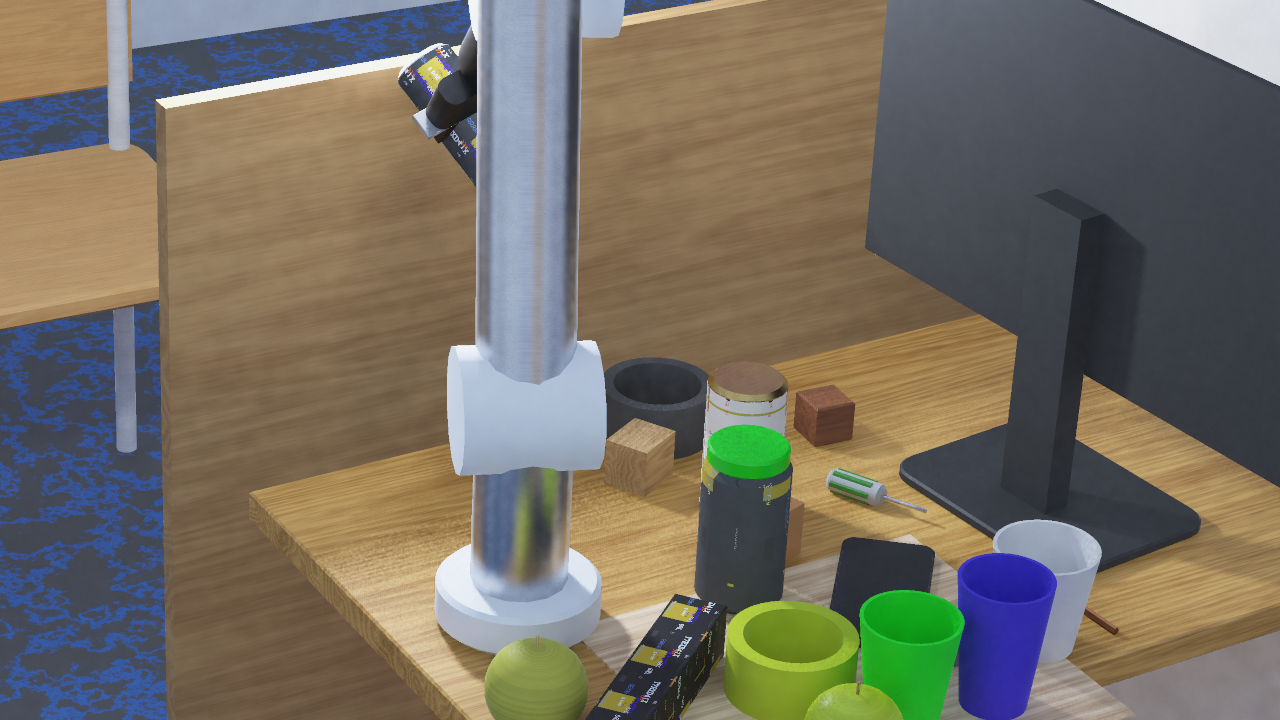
<question>Please verify whether the lens is less than 1 meter from the cube at pixel (x=824, y=415). Reply YES or NO.</question>
<answer>NO</answer>
<question>Depth reading at the cup at pixel (x=910, y=649)?</question>
<answer>2.40 meters</answer>
<question>Where along the depth axis is the spot at pixel (x=510, y=77), counting from the camera?</question>
<answer>2.38 meters</answer>
